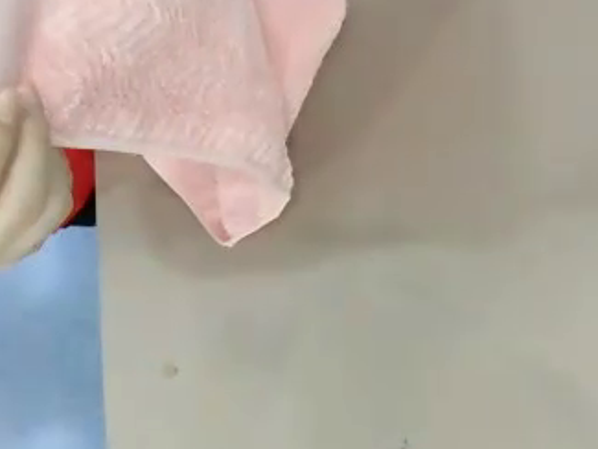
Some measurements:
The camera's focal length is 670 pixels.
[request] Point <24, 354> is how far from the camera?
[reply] The range from the camera to point <24, 354> is 208.9 centimeters.
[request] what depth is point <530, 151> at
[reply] Looking through the camera, point <530, 151> is about 52.0 centimeters away.
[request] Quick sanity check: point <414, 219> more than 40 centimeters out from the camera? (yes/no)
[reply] Yes.
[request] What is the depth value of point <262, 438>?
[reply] The z-distance from the camera to point <262, 438> is 62.5 centimeters.
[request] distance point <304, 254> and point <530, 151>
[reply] The segment joining point <304, 254> and point <530, 151> has a length of 22.4 centimeters.
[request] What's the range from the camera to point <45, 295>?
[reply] Relative to the camera, point <45, 295> sits at a depth of 203.9 centimeters.
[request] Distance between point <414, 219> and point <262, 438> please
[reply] The vector from point <414, 219> to point <262, 438> has a length of 25.7 centimeters.
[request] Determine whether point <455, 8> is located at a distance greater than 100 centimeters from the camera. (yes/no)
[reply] No.
